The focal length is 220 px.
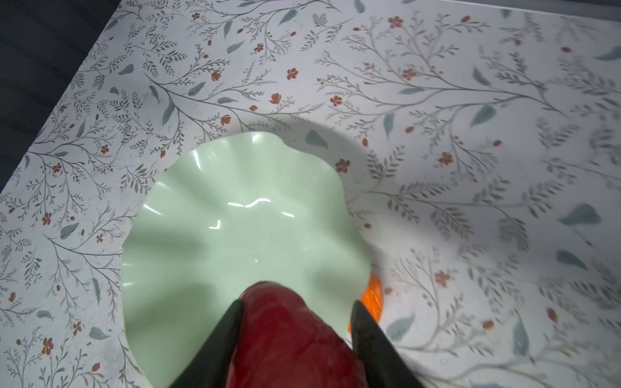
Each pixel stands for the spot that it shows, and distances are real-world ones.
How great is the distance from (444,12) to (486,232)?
25.1 centimetres

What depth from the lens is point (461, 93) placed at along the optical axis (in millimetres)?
243

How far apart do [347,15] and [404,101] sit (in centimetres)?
14.7

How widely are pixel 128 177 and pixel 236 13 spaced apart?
11.16 inches

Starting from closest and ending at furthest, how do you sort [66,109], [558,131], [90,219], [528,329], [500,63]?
[528,329], [558,131], [500,63], [90,219], [66,109]

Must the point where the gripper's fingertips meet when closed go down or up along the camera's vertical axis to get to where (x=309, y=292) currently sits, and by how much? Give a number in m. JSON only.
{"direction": "down", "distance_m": 0.047}

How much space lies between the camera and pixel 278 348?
0.232 feet

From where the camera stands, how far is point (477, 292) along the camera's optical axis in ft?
0.652

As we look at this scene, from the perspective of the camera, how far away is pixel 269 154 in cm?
21.5

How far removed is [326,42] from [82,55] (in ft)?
1.600

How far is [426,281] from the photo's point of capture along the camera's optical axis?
20.9cm

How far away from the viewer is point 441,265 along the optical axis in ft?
0.687

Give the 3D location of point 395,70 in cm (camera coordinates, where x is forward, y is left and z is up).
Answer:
(26.5, -11.6, 13.4)

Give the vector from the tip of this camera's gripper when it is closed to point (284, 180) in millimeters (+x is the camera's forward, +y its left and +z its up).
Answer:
(132, 16, 58)

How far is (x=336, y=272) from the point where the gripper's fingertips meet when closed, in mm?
105

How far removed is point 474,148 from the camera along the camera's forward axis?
22.7 centimetres

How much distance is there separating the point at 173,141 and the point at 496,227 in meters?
0.392

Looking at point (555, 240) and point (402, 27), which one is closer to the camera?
point (555, 240)

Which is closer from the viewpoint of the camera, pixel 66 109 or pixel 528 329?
pixel 528 329

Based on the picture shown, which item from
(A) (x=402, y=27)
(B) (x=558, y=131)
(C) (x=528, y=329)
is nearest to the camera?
(C) (x=528, y=329)

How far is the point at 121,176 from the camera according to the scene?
314mm

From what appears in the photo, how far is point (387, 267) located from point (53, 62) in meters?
0.636

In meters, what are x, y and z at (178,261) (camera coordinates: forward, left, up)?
(0.235, 0.132, -0.074)

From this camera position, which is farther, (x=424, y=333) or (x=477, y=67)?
(x=477, y=67)

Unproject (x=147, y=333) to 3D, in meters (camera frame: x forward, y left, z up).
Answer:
(0.193, 0.136, -0.121)

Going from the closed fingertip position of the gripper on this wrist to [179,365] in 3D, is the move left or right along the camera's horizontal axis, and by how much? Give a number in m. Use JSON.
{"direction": "left", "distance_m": 0.104}

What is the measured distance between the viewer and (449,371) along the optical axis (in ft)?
0.623
